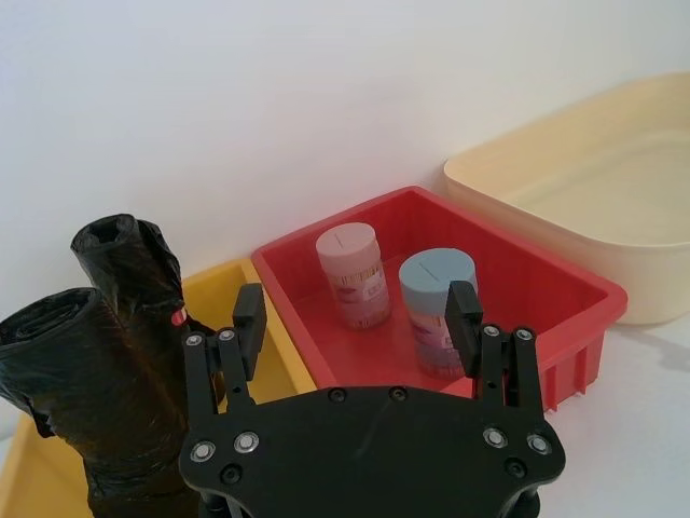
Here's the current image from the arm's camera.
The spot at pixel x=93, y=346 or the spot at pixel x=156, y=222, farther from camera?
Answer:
the spot at pixel x=156, y=222
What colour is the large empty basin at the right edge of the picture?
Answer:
Cream or pale yellow
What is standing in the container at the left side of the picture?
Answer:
They are two rolls of thin black plastic that look like trash bags.
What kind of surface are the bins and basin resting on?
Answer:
A plain white surface
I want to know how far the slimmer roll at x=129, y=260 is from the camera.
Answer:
0.26 m
